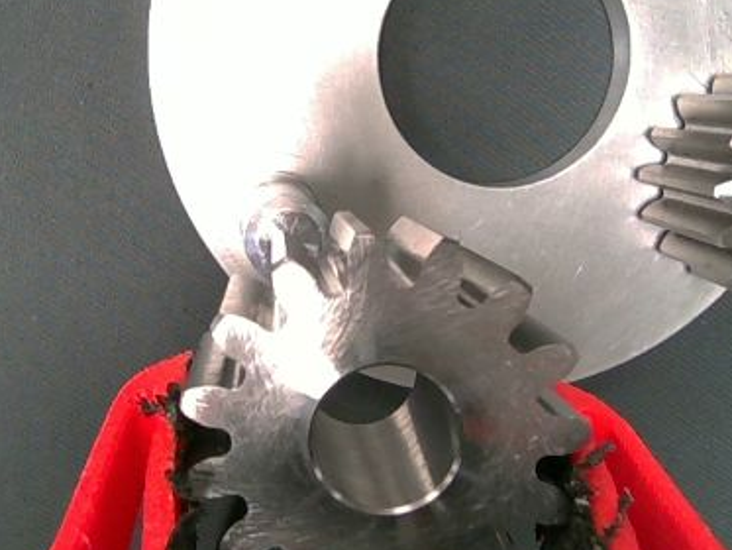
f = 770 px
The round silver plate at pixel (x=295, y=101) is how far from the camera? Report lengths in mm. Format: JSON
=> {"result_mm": 146}
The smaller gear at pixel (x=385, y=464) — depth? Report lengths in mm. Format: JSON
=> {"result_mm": 84}
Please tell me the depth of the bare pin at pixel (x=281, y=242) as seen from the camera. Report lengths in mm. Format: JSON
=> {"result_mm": 85}
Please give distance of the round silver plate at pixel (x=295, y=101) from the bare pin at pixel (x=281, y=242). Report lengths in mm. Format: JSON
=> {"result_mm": 68}
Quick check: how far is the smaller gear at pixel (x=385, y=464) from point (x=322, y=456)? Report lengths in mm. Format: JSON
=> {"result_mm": 7}
